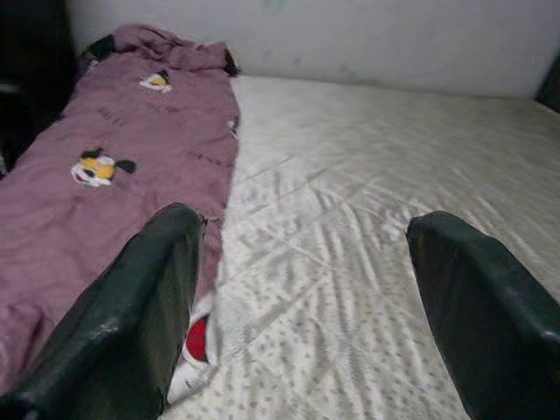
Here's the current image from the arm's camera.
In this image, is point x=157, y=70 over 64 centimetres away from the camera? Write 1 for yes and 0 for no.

1

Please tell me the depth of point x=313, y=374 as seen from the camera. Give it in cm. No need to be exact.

44 centimetres.

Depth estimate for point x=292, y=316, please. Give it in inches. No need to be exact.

20 inches.

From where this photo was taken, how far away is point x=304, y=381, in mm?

430 millimetres.

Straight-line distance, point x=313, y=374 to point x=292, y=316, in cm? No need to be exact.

9 centimetres.

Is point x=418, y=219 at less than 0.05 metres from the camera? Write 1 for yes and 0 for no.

0

